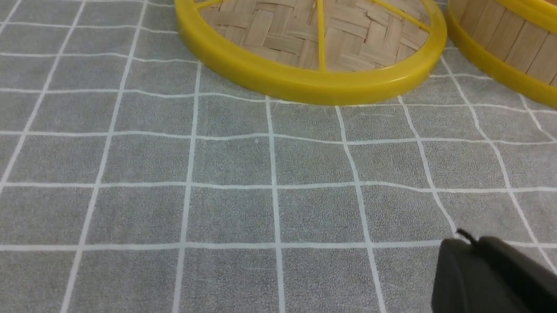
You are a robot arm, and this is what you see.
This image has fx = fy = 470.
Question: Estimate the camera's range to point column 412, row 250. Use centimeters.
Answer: 24.9 centimeters.

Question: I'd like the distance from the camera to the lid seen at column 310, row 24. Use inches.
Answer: 13.6 inches.

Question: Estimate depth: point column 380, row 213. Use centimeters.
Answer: 26.4 centimeters.

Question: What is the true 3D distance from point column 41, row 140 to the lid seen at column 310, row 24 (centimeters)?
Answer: 19.5 centimeters.

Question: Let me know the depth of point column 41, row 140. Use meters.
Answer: 0.277 meters.

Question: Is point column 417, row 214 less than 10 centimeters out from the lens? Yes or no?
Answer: No.

